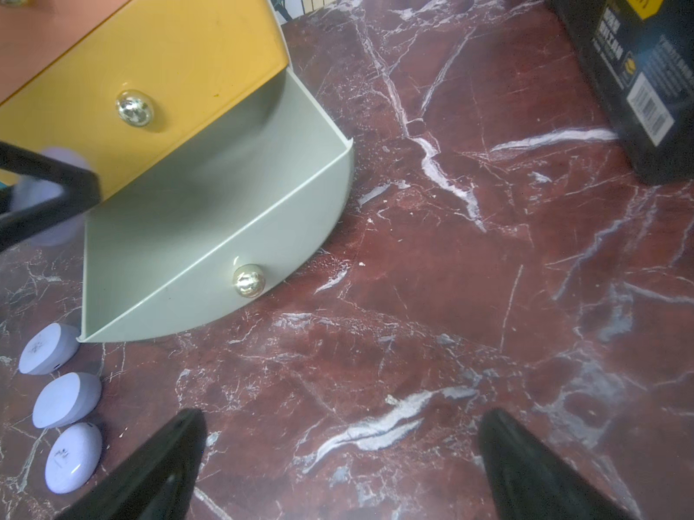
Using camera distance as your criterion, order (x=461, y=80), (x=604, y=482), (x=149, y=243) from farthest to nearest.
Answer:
1. (x=461, y=80)
2. (x=149, y=243)
3. (x=604, y=482)

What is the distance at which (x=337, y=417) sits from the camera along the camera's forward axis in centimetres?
21.3

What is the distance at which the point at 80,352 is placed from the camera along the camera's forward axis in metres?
0.323

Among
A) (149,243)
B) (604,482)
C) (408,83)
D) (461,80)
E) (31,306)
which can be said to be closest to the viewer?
(604,482)

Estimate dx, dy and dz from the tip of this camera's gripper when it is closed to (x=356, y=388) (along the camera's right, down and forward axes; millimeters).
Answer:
(8, 38, 120)

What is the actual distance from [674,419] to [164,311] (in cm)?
30.7

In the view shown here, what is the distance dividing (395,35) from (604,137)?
9.92 inches

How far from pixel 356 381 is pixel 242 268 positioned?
113mm

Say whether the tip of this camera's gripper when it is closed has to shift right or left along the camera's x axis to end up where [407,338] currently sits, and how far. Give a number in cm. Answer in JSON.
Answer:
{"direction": "right", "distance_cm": 4.6}

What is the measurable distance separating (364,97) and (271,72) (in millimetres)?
134

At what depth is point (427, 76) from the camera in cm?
31.3

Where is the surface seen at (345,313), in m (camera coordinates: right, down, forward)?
(-0.002, 0.041, 0.241)

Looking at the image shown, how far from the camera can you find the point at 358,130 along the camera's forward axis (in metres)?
0.316

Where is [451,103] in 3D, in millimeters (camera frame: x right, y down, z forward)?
(102, -144, 288)

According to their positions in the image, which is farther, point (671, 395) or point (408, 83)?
point (408, 83)

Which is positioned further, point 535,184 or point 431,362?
point 535,184

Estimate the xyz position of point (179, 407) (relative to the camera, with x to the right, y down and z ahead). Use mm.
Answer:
(-148, 122, 256)

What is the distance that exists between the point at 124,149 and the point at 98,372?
8.93 inches

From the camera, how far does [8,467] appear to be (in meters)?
0.292

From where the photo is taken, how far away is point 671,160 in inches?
7.12

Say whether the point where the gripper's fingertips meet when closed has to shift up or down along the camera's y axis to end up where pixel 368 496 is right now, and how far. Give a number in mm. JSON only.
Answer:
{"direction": "down", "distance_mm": 92}

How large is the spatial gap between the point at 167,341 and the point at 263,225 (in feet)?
0.617

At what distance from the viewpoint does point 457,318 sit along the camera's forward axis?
0.699ft

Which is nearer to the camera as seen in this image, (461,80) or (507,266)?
(507,266)

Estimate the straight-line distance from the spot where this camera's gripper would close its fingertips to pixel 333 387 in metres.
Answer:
0.132

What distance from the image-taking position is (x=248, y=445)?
0.225 metres

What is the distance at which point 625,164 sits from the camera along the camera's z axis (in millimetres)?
217
